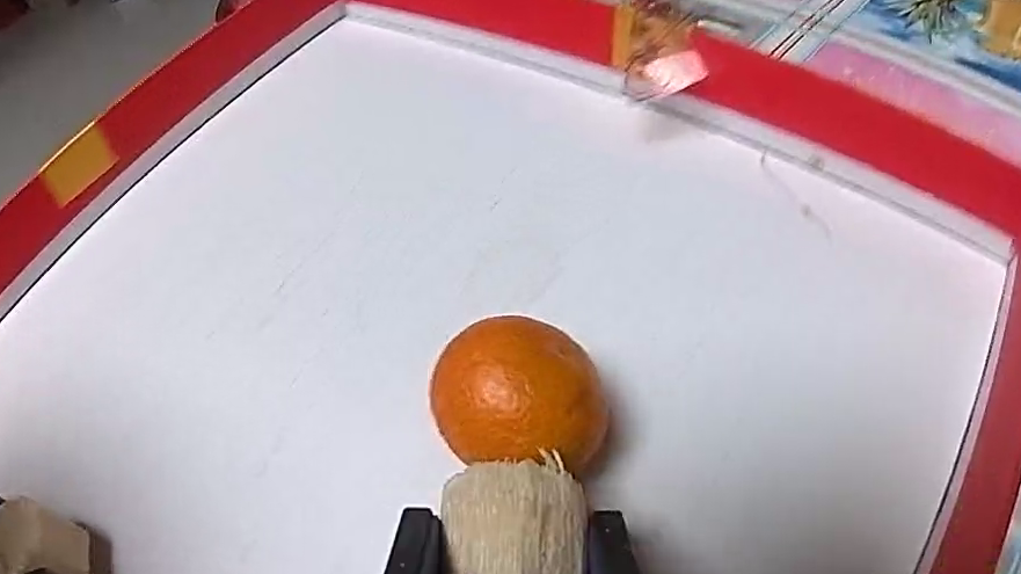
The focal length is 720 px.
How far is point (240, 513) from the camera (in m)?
0.141
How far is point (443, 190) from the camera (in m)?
0.189
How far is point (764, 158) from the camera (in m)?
0.183
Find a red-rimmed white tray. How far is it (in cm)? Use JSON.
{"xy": [188, 339], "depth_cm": 17.1}
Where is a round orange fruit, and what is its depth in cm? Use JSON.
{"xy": [517, 391], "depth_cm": 11.5}
